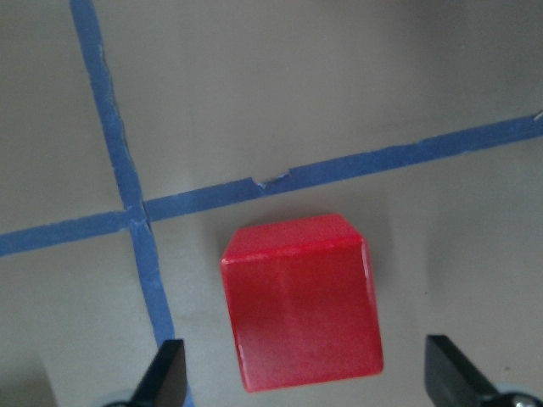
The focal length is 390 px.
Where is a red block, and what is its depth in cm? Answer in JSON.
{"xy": [299, 277], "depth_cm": 12.9}
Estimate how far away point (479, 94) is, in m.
0.167
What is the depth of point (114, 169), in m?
0.173
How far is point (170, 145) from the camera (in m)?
0.171
